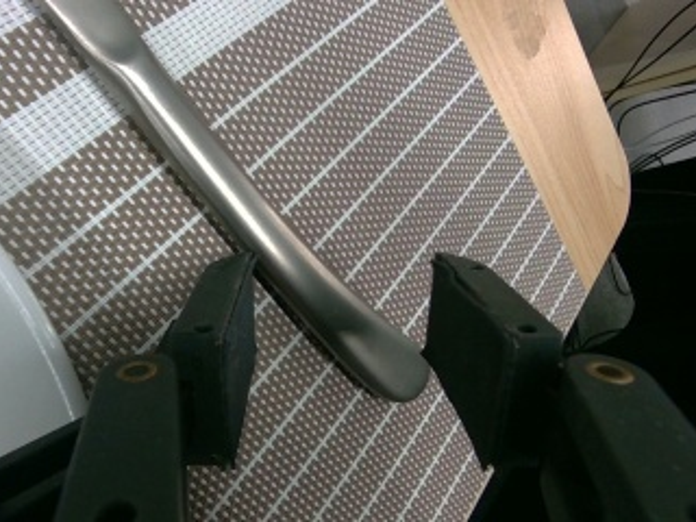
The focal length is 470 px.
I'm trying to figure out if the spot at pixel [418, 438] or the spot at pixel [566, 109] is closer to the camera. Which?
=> The spot at pixel [418, 438]
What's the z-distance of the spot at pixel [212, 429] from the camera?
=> 6.6 cm
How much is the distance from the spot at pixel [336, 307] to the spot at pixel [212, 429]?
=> 4.2 cm
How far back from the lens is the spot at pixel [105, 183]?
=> 8.9 cm
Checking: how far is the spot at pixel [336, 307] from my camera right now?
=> 10.2 cm
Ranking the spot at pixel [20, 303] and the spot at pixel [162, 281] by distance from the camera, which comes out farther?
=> The spot at pixel [162, 281]
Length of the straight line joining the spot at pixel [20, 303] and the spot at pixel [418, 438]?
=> 11.4 cm
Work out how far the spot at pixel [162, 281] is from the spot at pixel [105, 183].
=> 2.3 cm
